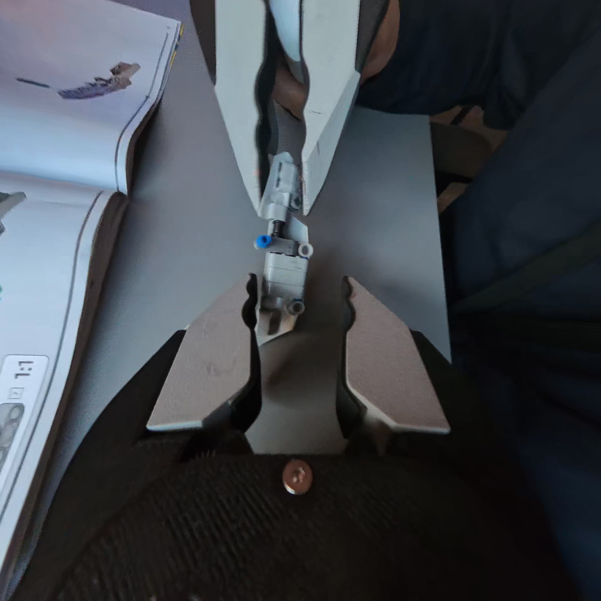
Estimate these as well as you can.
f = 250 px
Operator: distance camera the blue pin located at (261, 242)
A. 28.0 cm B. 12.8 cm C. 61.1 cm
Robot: B.
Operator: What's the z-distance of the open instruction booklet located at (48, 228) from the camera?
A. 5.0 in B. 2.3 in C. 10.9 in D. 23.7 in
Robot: A.
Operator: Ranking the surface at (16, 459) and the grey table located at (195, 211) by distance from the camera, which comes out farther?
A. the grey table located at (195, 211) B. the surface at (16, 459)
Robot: A.
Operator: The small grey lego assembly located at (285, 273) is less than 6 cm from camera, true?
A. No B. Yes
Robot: A.
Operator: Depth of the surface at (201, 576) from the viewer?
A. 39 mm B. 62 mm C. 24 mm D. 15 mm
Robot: A.
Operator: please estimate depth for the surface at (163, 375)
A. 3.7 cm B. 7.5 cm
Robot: B.
